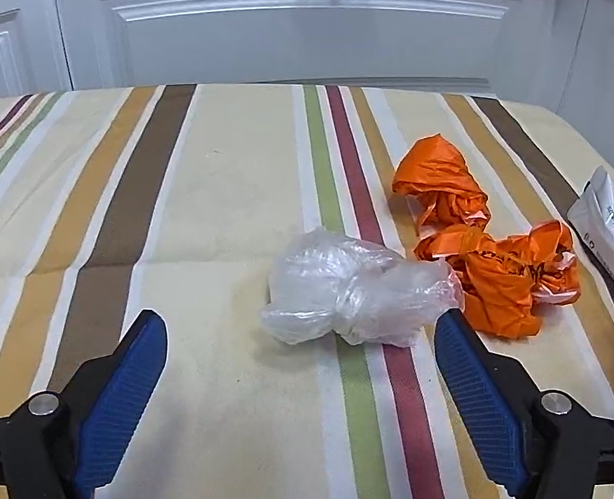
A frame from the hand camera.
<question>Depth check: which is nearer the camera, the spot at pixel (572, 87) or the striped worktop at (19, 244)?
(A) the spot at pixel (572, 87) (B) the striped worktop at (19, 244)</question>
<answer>B</answer>
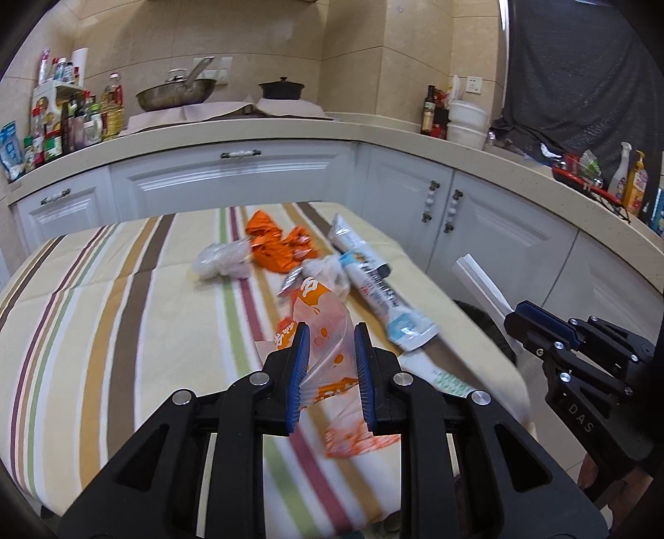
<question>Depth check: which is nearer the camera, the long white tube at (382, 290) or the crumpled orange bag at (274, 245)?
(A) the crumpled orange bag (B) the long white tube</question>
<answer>B</answer>
